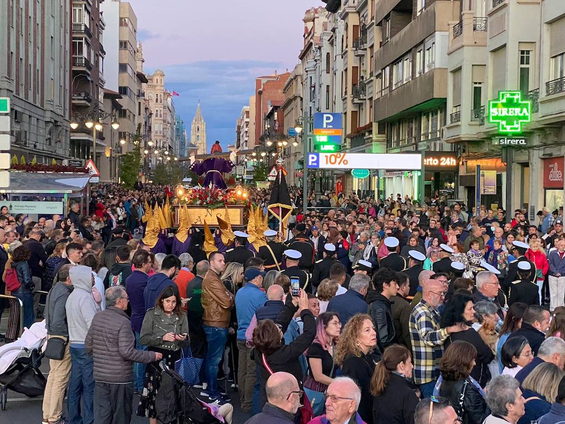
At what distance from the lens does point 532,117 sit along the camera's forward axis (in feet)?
86.4

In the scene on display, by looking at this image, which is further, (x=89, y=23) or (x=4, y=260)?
(x=89, y=23)

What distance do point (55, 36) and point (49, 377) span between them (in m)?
55.3

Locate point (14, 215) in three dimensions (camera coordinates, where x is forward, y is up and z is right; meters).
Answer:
(25.42, -0.10, -8.71)

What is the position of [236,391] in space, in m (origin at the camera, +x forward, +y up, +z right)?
(10.57, -2.42, -0.61)

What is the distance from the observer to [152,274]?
34.2 feet

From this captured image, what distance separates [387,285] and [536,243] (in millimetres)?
7820

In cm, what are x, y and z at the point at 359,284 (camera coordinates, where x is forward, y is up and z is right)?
(862, -79, 84)

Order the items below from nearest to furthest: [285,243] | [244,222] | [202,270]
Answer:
[202,270] → [285,243] → [244,222]

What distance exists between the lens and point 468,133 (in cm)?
3194

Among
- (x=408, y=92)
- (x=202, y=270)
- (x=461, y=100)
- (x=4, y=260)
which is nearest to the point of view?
(x=202, y=270)

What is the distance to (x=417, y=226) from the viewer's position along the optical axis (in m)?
18.4

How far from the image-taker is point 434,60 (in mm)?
36072

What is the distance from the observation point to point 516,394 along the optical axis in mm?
5476

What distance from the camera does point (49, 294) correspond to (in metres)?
8.90

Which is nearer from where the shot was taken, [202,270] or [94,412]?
[94,412]

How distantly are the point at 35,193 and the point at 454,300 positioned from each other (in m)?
21.8

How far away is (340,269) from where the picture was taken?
989 centimetres

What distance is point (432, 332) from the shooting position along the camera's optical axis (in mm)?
7311

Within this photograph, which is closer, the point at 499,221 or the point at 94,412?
the point at 94,412

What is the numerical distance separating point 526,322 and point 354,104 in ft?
178

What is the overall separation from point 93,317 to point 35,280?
7.13 metres

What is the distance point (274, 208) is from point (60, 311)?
13.3 metres
